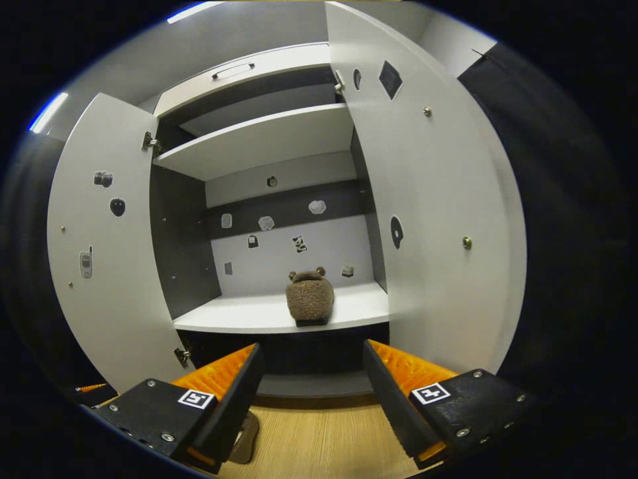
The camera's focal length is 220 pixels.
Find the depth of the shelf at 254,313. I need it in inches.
17.4 in

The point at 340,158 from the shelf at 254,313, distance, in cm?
55.0 cm

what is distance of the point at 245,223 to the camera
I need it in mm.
636 mm

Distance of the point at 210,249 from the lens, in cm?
63.7 cm

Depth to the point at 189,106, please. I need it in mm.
361 mm

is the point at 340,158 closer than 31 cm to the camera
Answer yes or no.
no

